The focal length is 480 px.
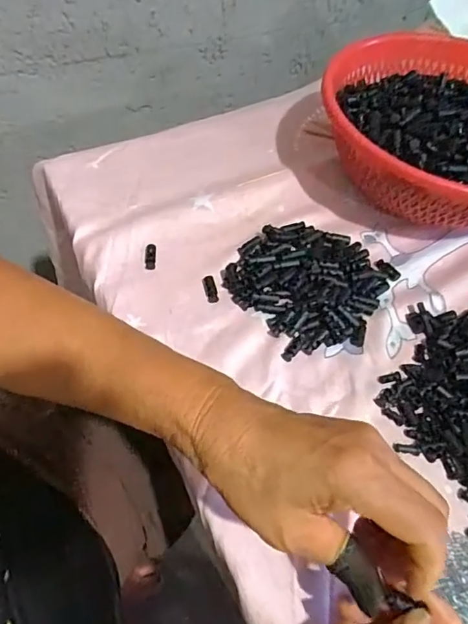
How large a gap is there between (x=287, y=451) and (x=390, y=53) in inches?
18.86

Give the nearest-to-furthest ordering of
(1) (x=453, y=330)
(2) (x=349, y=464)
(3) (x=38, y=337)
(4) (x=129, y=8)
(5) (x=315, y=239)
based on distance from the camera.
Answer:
1. (2) (x=349, y=464)
2. (3) (x=38, y=337)
3. (1) (x=453, y=330)
4. (5) (x=315, y=239)
5. (4) (x=129, y=8)

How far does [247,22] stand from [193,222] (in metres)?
0.49

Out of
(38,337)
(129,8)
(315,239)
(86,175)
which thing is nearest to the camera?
(38,337)

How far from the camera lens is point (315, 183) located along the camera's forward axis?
1.703 feet

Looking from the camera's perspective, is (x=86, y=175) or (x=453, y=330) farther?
(x=86, y=175)

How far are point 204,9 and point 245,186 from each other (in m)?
0.40

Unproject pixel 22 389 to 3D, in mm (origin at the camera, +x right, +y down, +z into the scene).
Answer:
(-132, 49, 299)

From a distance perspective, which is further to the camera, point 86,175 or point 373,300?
point 86,175

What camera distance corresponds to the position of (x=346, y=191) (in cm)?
50.9

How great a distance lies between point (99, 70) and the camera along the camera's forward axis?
72.6 cm

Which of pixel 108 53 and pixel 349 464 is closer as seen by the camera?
pixel 349 464

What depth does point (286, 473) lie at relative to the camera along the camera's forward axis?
22.9cm

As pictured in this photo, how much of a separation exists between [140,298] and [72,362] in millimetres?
148

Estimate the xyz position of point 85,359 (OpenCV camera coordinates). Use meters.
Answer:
(-0.085, 0.027, 0.274)

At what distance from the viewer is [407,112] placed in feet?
1.45

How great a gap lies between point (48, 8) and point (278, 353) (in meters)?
0.57

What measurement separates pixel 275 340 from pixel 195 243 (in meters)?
0.13

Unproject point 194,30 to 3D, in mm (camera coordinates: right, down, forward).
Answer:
(-60, -435, 742)

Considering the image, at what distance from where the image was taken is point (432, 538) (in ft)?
0.71

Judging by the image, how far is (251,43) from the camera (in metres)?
0.81

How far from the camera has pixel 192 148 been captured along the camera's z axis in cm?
52.8

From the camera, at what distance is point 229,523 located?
0.32 metres
